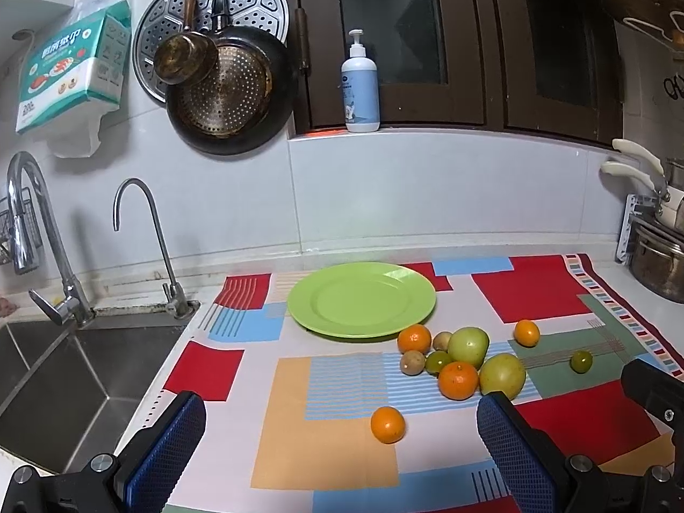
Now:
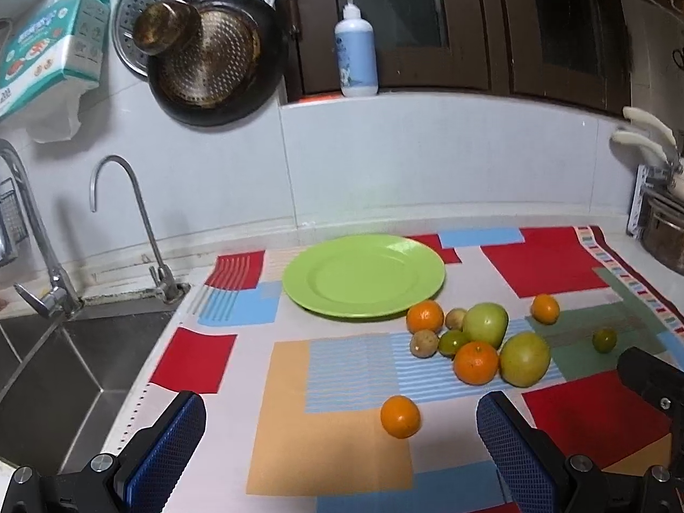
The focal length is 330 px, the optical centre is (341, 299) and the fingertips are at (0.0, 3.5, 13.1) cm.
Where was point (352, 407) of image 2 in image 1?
[346, 416]
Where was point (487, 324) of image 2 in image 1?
[469, 346]
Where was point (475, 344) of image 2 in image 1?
[457, 363]
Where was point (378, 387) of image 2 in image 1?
[369, 399]
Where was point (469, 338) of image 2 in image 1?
[453, 358]
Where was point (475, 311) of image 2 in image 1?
[459, 335]
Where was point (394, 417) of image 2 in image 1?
[382, 424]
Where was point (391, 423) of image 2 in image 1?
[379, 429]
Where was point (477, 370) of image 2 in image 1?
[458, 386]
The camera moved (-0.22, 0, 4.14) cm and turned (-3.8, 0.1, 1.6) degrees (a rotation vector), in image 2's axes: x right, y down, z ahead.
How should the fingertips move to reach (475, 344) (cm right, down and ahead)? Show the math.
Same point in image 1: (457, 363)
Lens distortion: too large to triangulate
Estimated depth ≈ 28.1 cm
Right of the camera ≈ 12.2 cm
Down from the camera ≈ 4.1 cm
Offset = (right, down, depth) - fingertips = (12.2, 4.1, 28.1) - (0.0, 3.5, 13.1) = (12.2, 0.6, 15.0) cm
Between the fingers? no
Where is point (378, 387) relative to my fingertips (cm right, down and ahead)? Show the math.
Same point in image 1: (369, 399)
Lens distortion: too large to triangulate
Estimated depth ≈ 29.5 cm
Right of the camera ≈ 3.4 cm
Down from the camera ≈ 8.1 cm
Offset = (right, down, depth) - fingertips = (3.4, 8.1, 29.5) - (0.0, 3.5, 13.1) = (3.4, 4.6, 16.4) cm
Between the fingers? no
